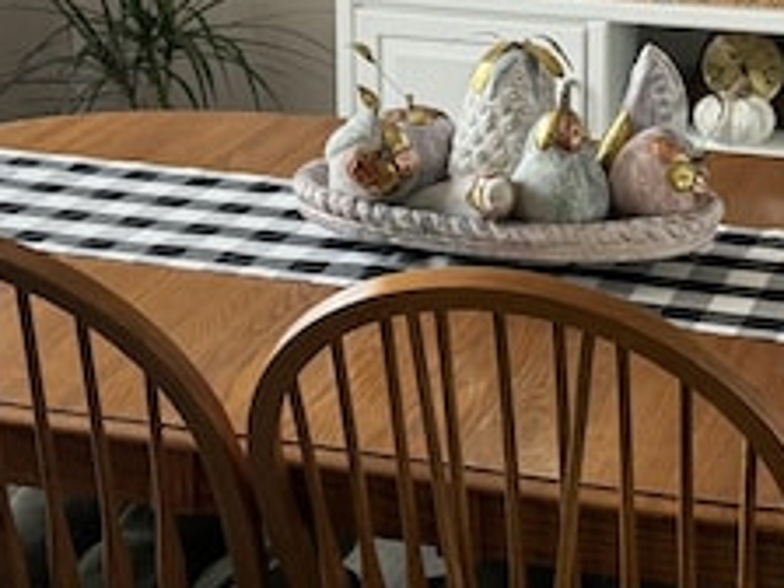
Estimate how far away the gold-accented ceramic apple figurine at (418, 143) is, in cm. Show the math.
Edge pixels: (409, 98), (409, 191)
Actual size ≈ 10.4 cm
Apparent size = 191 - 98 = 93 px
Focal length ≈ 2020 px
Distance = focal length * actual size / apparent size = 2020 * 10.4 / 93 = 225.9 cm
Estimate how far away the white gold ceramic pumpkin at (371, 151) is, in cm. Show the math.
Edge pixels: (369, 88), (369, 200)
Actual size ≈ 12.2 cm
Apparent size = 200 - 88 = 112 px
Distance = focal length * actual size / apparent size = 2020 * 12.2 / 112 = 220.0 cm
